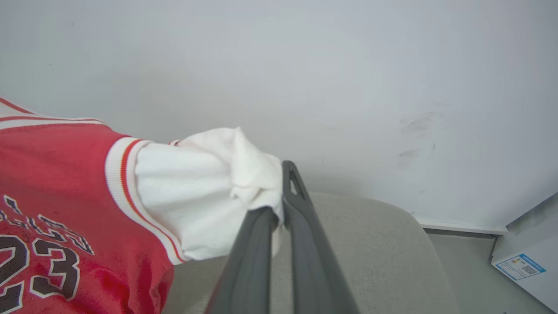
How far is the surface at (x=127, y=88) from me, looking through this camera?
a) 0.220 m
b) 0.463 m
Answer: b) 0.463 m
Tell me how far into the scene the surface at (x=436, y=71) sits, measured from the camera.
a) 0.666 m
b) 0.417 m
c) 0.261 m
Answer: b) 0.417 m
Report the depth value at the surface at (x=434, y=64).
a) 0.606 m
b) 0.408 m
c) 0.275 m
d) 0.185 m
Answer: b) 0.408 m
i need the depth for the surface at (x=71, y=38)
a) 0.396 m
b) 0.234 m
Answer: a) 0.396 m
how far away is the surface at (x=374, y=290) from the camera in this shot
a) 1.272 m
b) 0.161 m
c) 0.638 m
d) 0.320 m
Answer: d) 0.320 m
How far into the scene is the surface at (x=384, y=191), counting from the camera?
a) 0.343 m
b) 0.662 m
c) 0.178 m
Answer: b) 0.662 m
